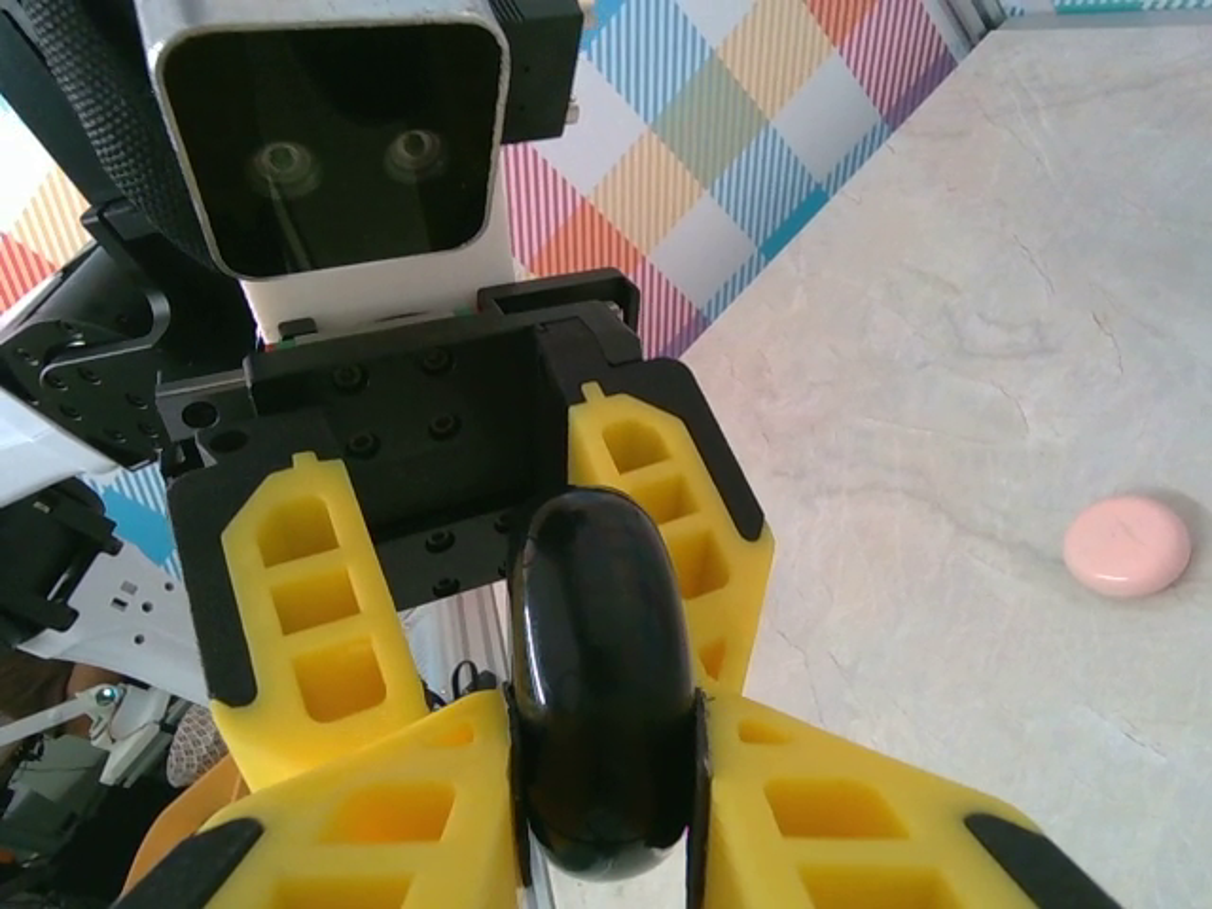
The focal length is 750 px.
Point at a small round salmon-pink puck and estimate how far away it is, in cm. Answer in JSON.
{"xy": [1125, 544], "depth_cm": 33.6}
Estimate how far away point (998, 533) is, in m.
0.404
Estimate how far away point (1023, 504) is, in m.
0.403
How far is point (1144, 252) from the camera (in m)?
0.433
